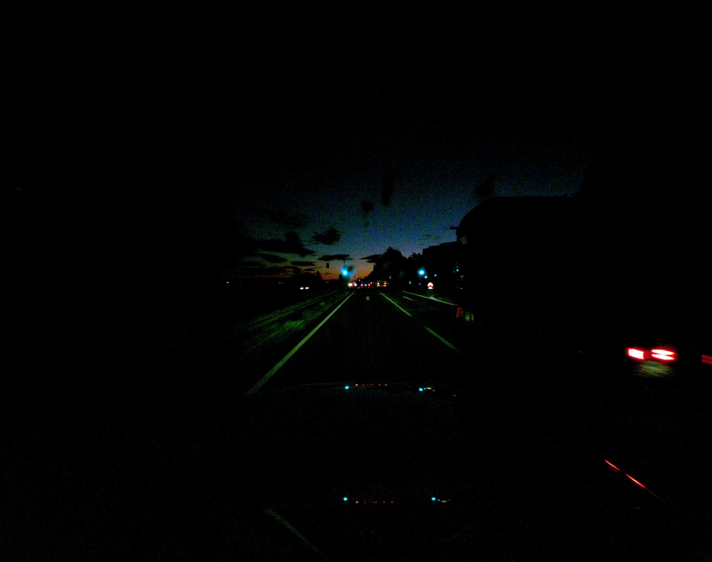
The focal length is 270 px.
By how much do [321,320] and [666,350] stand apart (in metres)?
8.97

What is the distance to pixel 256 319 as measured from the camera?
637 cm

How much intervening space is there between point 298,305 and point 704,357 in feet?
32.5

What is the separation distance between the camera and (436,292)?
3108 centimetres

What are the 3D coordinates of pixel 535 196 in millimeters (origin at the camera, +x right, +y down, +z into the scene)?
(3909, -1827, 5977)

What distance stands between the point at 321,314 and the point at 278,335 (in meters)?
5.66

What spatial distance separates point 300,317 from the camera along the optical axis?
9762mm

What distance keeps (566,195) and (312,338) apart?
22.7 ft

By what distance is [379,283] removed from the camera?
210 ft

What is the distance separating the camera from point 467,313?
7.71 m

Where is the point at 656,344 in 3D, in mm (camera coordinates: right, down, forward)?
(2903, 632, 2615)

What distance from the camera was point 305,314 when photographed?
10.1 meters

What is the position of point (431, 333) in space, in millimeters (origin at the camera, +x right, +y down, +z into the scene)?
(2036, 1526, 7631)

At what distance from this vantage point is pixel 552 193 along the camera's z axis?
5.99 meters

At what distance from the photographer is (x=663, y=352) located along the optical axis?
2568mm

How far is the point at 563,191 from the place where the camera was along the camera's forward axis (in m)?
6.01
